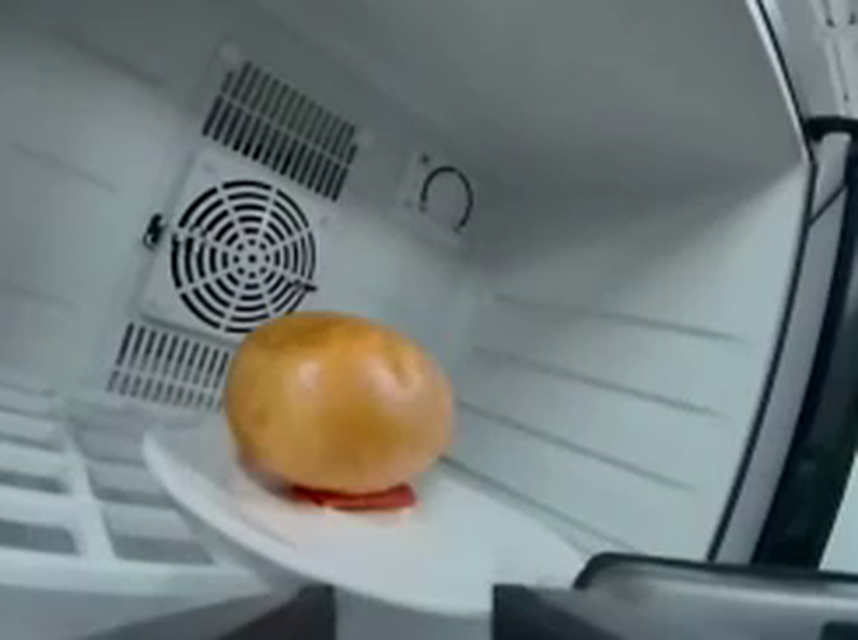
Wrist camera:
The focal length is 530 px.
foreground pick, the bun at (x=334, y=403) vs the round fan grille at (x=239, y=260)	the bun
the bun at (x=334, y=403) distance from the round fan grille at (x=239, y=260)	6 inches
